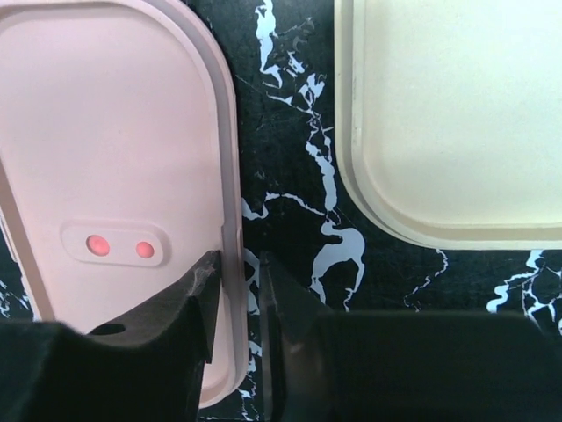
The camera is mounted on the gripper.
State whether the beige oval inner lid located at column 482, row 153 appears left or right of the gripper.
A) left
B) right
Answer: B
